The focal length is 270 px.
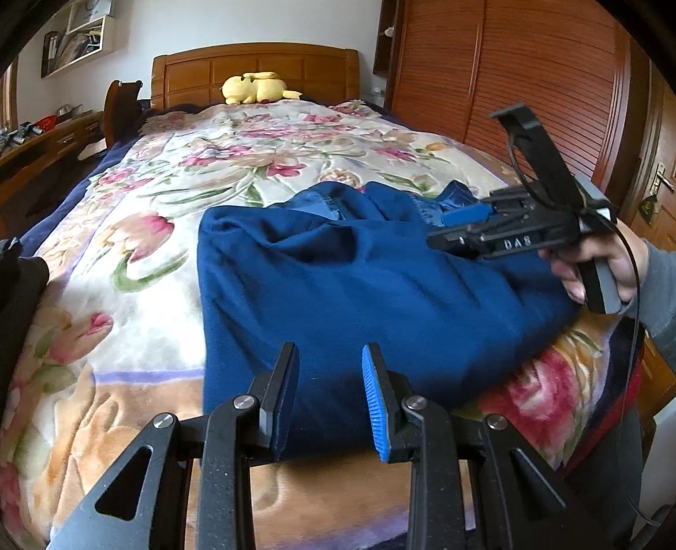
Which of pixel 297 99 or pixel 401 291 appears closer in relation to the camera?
pixel 401 291

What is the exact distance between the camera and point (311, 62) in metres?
1.430

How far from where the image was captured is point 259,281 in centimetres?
19.8

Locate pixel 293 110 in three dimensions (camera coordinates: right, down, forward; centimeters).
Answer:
(-22.0, -84.6, 120.1)

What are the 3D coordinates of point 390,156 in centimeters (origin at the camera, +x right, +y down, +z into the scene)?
(14.9, -33.3, 70.5)

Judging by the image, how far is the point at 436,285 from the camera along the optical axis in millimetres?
192

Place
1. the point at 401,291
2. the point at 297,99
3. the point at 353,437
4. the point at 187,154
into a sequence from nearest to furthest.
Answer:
1. the point at 353,437
2. the point at 401,291
3. the point at 187,154
4. the point at 297,99

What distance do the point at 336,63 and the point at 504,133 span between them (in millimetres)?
1315

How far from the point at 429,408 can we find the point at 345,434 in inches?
2.58

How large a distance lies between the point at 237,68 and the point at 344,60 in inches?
29.64

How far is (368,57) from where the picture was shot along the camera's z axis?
1.574 metres

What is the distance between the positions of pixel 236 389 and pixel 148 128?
56.33 inches

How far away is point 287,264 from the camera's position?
220mm

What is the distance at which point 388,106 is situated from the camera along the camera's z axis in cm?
150.3

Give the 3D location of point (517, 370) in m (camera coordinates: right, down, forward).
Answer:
(0.157, 0.081, 0.190)

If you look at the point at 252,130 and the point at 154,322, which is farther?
the point at 252,130

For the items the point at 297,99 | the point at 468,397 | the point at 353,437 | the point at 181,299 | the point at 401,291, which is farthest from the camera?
the point at 297,99

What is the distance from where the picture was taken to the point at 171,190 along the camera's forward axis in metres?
0.436

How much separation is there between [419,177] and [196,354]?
1.921ft

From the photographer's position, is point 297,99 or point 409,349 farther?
point 297,99

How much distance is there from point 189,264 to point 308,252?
0.483ft

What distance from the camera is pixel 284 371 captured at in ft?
0.300

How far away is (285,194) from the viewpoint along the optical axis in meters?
0.441
